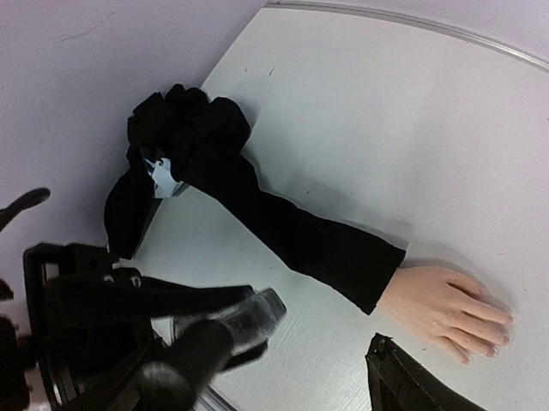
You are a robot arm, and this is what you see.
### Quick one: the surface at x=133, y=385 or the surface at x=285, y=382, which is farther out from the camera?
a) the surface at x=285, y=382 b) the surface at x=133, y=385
a)

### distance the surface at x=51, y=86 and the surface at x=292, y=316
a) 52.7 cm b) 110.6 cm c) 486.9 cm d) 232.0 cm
a)

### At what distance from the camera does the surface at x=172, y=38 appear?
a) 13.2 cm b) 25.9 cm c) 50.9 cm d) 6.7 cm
c)

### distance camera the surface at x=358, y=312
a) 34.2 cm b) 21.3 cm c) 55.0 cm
a)

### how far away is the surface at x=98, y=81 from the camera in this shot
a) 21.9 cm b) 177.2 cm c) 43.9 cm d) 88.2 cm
c)

